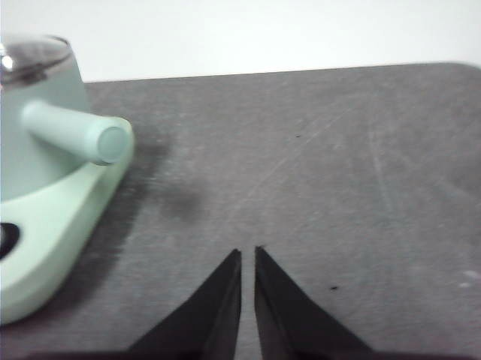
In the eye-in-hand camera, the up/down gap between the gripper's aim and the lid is 5.9 centimeters up.
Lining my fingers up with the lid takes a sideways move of 15.7 centimeters left.
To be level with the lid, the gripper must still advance 16.2 centimeters.
